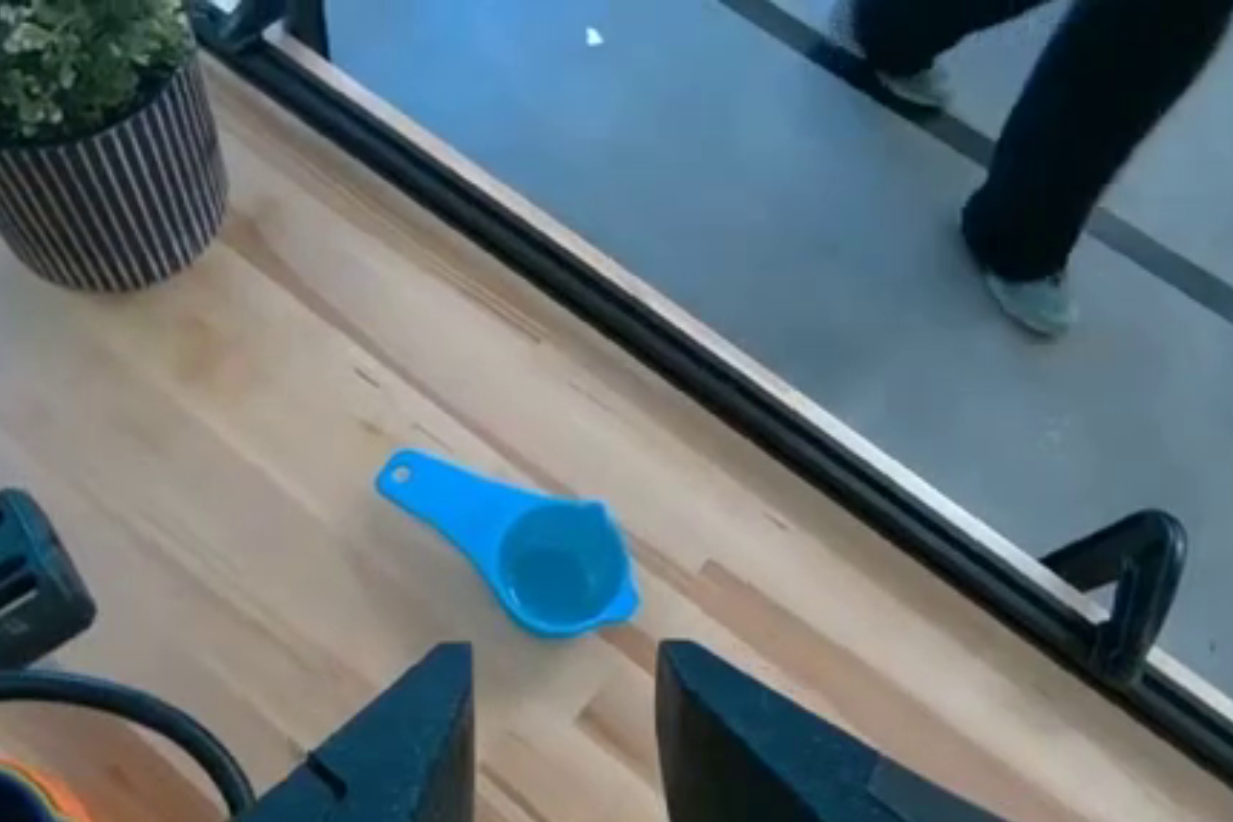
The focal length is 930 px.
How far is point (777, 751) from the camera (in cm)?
7.6
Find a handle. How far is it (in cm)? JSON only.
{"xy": [1133, 556], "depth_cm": 47.2}
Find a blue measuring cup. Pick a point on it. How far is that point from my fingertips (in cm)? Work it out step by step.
Where the fingertips would meet: at (580, 680), depth ≈ 10.9 cm
Blue measuring cup: at (538, 541), depth ≈ 45.8 cm
Forward = object depth - fingertip depth = 45.8 - 10.9 = 34.9 cm
Right of the fingertips ≈ 1.3 cm
Down from the fingertips ≈ -0.9 cm
Total distance = √(forward² + right² + down²) = √(34.9² + 1.3² + (-0.9)²) = 34.9 cm
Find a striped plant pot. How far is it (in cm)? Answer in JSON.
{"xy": [104, 202], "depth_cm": 45.0}
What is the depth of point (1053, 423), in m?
1.53
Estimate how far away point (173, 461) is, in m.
0.48
